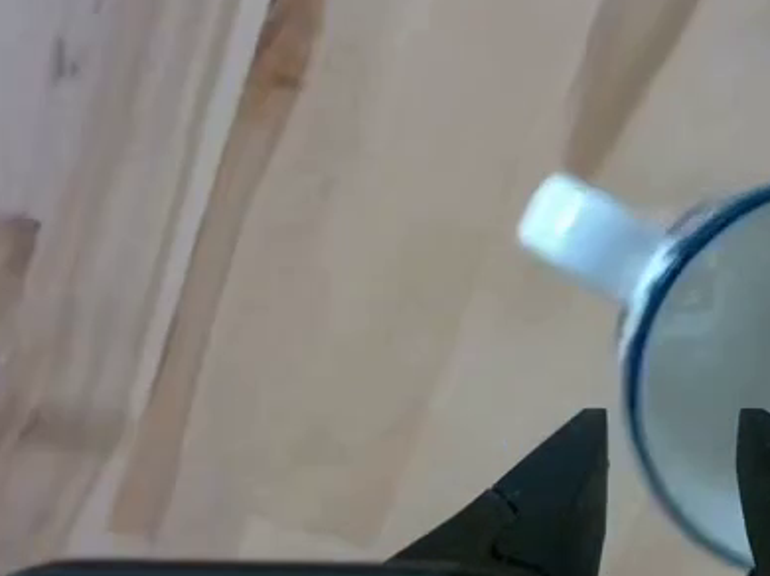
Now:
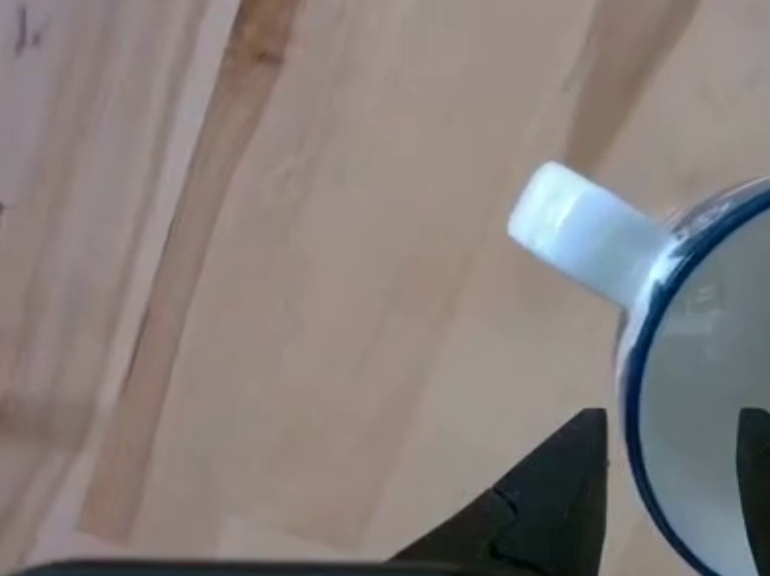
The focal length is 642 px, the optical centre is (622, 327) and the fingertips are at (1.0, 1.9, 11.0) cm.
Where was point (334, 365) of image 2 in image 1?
[352, 367]
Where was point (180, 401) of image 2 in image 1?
[206, 404]
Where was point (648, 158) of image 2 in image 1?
[644, 164]
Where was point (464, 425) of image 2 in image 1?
[475, 420]
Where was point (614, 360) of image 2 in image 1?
[616, 347]
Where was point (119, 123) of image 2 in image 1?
[149, 144]
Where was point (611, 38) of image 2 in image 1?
[607, 52]
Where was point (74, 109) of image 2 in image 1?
[107, 132]
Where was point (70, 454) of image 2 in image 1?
[101, 459]
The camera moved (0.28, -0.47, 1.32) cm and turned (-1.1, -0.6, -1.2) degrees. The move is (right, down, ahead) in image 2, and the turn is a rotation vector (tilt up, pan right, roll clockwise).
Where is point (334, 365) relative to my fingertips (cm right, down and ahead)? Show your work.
Same point in image 1: (352, 367)
Lens distortion: small
With the camera's turn undone = (352, 367) rotated by (1.1, 0.6, 1.2) degrees = (359, 349)
Disparity in x = 359 - 334 = 25 px
Pixels from centre = 359 - 622 = -263 px
Depth = (focal length * move right - pixels from centre * move ahead) / disparity = (642 * 0.28 - (-263) * 1.32) / 25 = (179.76 - (-347.16)) / 25 = 526.92 / 25 = 21.1 cm
Right of the camera = (x - centre x) * depth / focal length = (334 - 622) * 21.1 / 642 = -9.5 cm
Down from the camera = (y - centre y) * depth / focal length = (365 - 327) * 21.1 / 642 = 1.2 cm
From the fingertips = (right, down, depth) - fingertips = (-9.5, 1.2, 21.1) - (1.0, 1.9, 11.0) = (-10.5, -0.7, 10.1) cm
Between the fingers? no
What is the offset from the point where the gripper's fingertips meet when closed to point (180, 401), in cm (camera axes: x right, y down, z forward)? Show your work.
Same point in image 1: (206, 404)
Lens distortion: small
With the camera's turn undone = (206, 404) rotated by (1.1, 0.6, 1.2) degrees = (215, 382)
Disparity in x = 215 - 180 = 35 px
Pixels from centre = 215 - 622 = -407 px
Depth = (focal length * move right - pixels from centre * move ahead) / disparity = (642 * 0.28 - (-407) * 1.32) / 35 = (179.76 - (-537.24)) / 35 = 717 / 35 = 20.5 cm
Right of the camera ~ -14.3 cm
Down from the camera ~ 2.4 cm
From the fingertips = (right, down, depth) - fingertips = (-14.3, 2.4, 20.5) - (1.0, 1.9, 11.0) = (-15.3, 0.5, 9.5) cm
Between the fingers? no
